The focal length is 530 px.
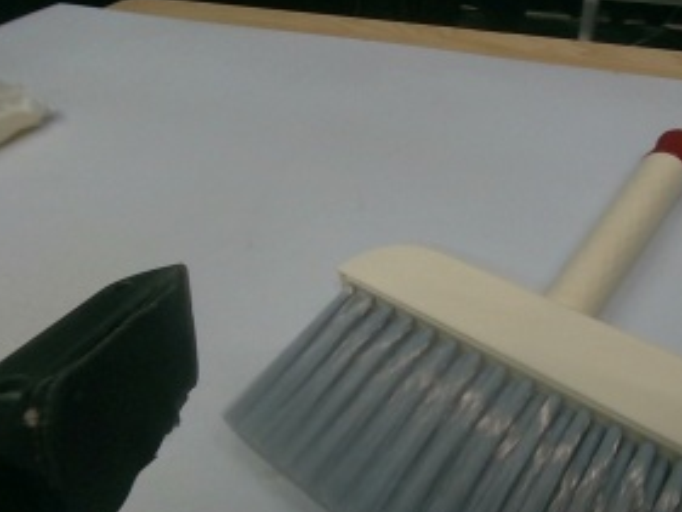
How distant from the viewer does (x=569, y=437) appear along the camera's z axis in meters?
0.165

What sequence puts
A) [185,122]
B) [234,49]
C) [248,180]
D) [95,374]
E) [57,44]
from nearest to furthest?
[95,374]
[248,180]
[185,122]
[234,49]
[57,44]

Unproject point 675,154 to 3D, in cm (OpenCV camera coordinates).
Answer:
(16.3, -5.0, 24.0)

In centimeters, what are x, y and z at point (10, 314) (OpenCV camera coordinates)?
(-14.7, 2.6, 25.1)

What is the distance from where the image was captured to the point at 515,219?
0.251m

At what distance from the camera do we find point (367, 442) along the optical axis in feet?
0.584

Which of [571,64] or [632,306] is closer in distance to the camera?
[632,306]

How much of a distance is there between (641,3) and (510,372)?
5.567ft

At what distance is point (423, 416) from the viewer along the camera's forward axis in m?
0.181

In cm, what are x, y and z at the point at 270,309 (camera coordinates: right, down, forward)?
(-2.9, 2.3, 23.0)

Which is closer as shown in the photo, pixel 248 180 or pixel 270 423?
pixel 270 423

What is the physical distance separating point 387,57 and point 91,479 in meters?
0.397

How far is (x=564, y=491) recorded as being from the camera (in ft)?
0.505

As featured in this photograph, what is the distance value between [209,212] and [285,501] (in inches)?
6.49

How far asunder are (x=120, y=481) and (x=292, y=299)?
163mm

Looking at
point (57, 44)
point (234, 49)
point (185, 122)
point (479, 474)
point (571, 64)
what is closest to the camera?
point (479, 474)

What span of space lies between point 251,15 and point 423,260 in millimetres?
451

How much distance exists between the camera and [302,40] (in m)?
0.458

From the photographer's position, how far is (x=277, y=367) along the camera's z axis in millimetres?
206

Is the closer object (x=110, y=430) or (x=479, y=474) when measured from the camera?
(x=110, y=430)

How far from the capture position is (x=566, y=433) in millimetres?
167

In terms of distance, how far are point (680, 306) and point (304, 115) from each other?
0.252 metres

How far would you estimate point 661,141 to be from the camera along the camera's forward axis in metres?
0.249
